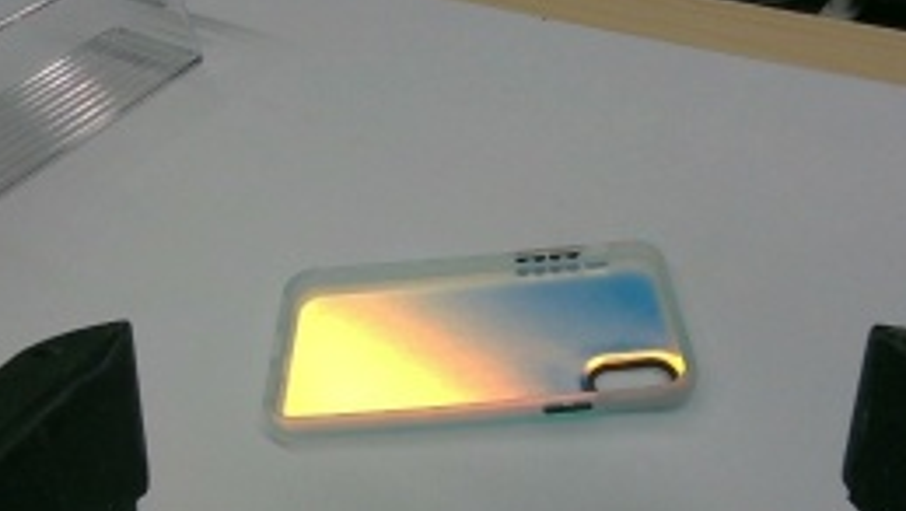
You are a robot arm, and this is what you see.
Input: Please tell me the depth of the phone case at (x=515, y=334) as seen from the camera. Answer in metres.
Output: 0.279
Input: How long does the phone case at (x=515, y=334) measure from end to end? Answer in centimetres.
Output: 14.9
